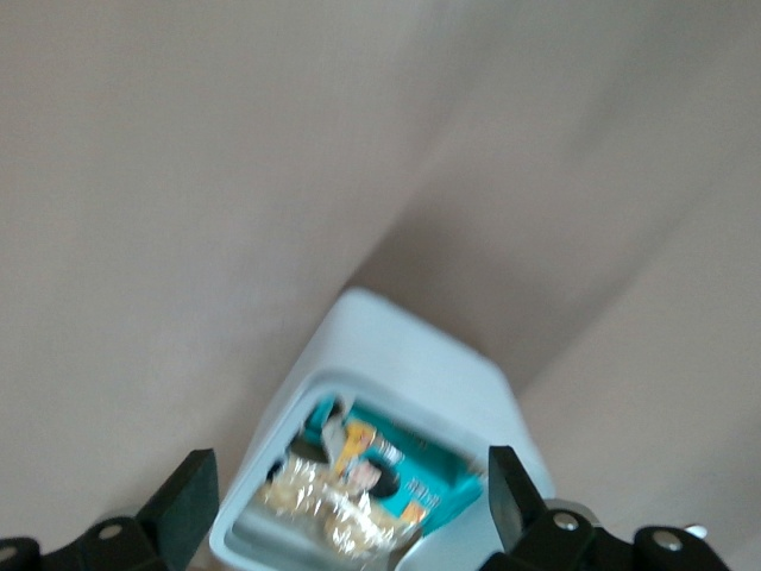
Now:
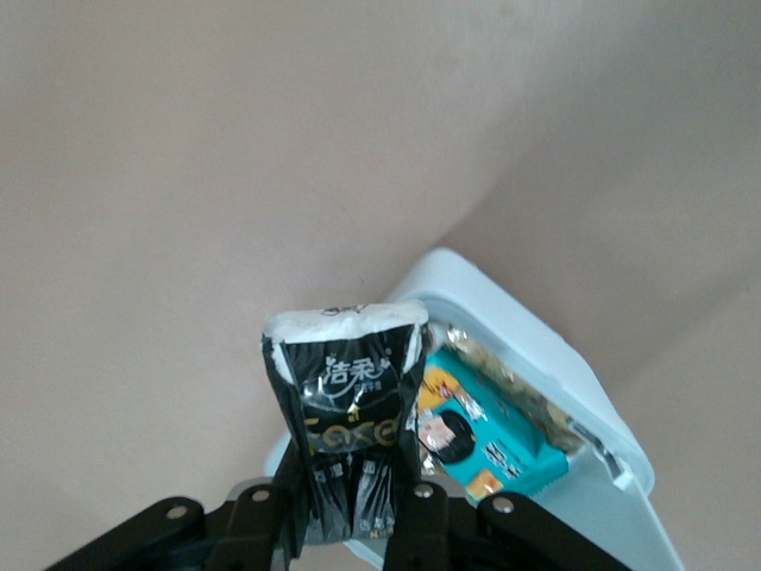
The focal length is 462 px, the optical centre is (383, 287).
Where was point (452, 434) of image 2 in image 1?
[379, 473]
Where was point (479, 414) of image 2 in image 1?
[398, 455]
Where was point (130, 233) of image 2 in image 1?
[38, 307]
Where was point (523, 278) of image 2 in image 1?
[434, 305]
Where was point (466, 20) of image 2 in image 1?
[342, 71]
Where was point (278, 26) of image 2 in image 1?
[152, 91]
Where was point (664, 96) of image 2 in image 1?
[538, 129]
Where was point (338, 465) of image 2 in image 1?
moved
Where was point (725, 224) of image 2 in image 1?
[606, 237]
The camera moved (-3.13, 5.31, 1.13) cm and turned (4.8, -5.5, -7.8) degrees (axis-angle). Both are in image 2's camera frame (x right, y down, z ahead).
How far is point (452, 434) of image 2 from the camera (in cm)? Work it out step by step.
Match in image 1: (379, 473)
Lens distortion: small
Without the rotation = (379, 473) rotated by (-4.8, 5.5, 7.8) degrees = (395, 520)
Parallax in y = 520 − 434 = 86 px
Pixels from centre = 520 − 287 = 233 px
Depth = (focal length × move down − pixels from centre × move ahead) ÷ parallax = (462 × 5.31 − 233 × 1.13) ÷ 86 = (2453.22 − 263.29) ÷ 86 = 2189.93 ÷ 86 = 25.5 cm
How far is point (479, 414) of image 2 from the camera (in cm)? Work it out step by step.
Match in image 1: (398, 455)
Lens distortion: small
Without the rotation = (398, 455) rotated by (-4.8, 5.5, 7.8) degrees = (417, 505)
Parallax in y = 505 − 414 = 91 px
Pixels from centre = 505 − 287 = 218 px
Depth = (focal length × move down − pixels from centre × move ahead) ÷ parallax = (462 × 5.31 − 218 × 1.13) ÷ 91 = (2453.22 − 246.34) ÷ 91 = 2206.88 ÷ 91 = 24.3 cm
